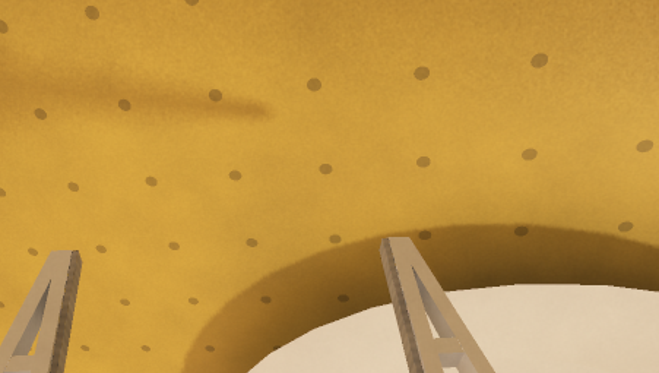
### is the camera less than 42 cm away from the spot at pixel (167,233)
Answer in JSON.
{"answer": true}

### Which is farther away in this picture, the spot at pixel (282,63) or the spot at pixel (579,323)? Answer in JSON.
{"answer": "spot at pixel (579,323)"}

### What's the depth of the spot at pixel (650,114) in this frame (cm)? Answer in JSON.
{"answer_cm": 15.0}

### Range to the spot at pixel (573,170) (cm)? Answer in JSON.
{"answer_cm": 16.0}

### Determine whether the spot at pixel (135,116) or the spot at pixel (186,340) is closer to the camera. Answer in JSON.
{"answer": "spot at pixel (135,116)"}

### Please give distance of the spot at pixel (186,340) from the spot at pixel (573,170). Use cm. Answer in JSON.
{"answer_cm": 13.5}

